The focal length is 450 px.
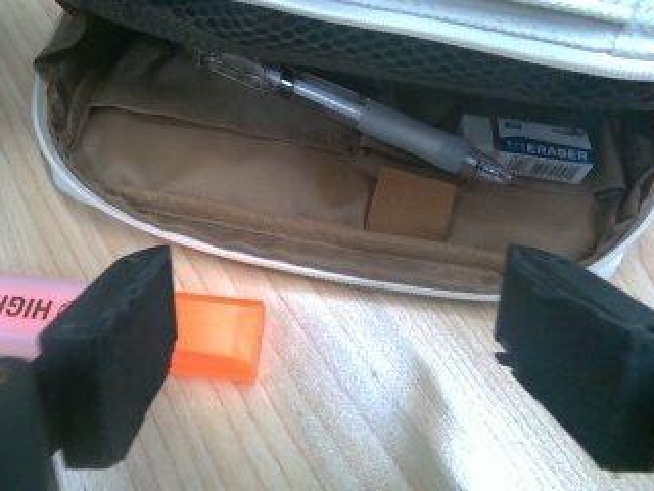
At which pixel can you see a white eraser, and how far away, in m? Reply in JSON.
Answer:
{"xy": [528, 150], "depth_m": 0.156}

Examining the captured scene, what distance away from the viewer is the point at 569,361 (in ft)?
0.244

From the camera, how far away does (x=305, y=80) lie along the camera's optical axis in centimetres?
16.8

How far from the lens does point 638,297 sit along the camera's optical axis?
14.9cm

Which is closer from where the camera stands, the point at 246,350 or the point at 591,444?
the point at 591,444

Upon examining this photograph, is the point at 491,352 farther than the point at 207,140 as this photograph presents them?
No

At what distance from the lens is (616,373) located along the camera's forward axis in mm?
65

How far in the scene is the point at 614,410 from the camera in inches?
2.59

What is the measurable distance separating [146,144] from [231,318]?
0.080 metres

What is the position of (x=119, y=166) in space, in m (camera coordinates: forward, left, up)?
(0.158, 0.076, 0.029)

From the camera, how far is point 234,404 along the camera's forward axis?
0.419 feet

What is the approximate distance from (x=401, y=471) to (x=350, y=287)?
0.181 ft

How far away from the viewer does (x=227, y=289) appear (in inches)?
5.69

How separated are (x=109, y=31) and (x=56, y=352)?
163 mm

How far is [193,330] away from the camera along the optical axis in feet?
0.411

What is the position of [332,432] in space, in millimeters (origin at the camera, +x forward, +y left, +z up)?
(125, -1, -53)

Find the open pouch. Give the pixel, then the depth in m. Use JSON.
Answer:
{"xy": [274, 172], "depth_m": 0.161}

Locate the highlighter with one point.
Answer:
[58, 307]

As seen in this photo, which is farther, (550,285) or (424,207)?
(424,207)

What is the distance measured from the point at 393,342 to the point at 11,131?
17.2cm
